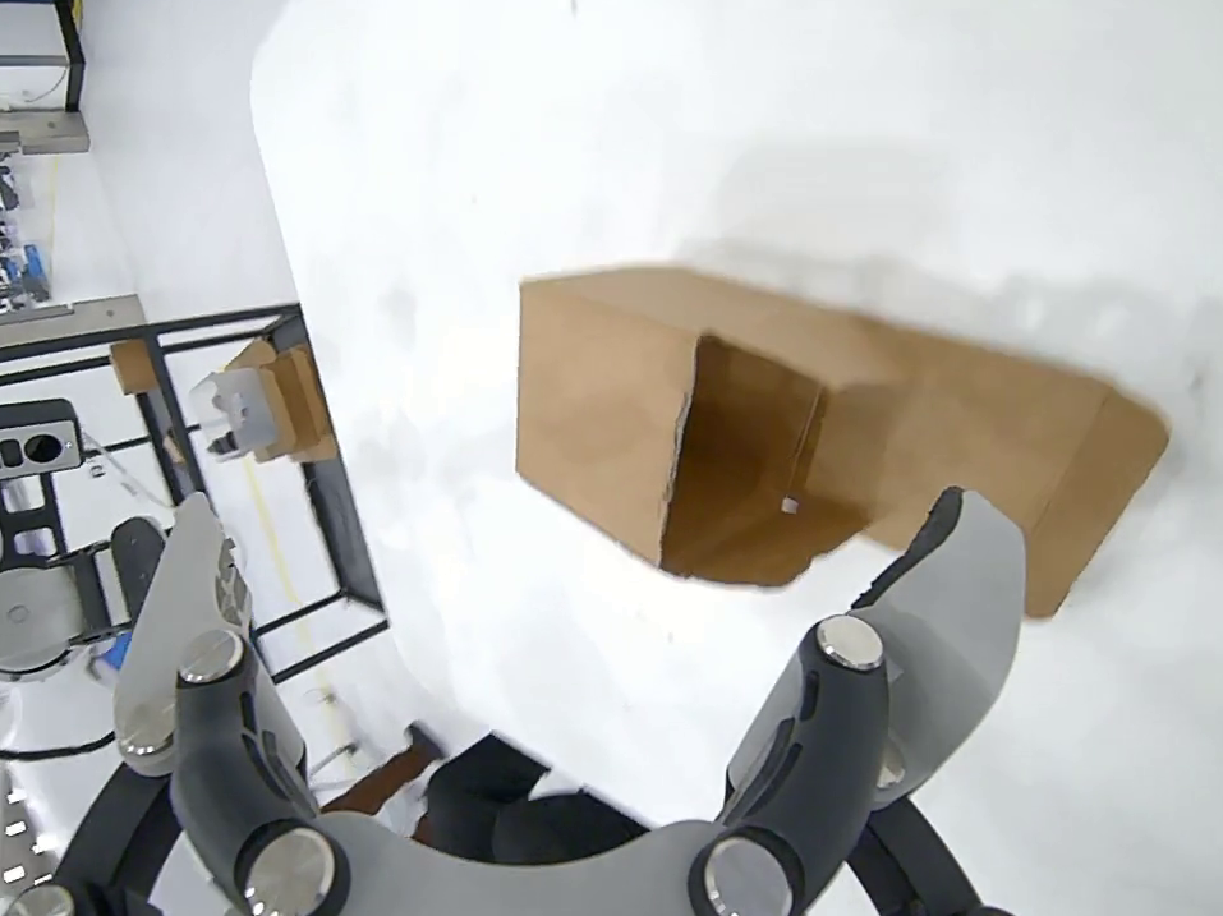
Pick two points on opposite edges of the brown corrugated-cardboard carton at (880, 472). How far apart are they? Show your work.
Real size ≈ 19.0 cm
Edges: (519, 379), (1106, 531)
Apparent size = √((1106 - 519)² + (531 - 379)²) = 606 px
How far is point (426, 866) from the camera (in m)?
0.060
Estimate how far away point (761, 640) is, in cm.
29.3
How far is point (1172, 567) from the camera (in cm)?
16.4
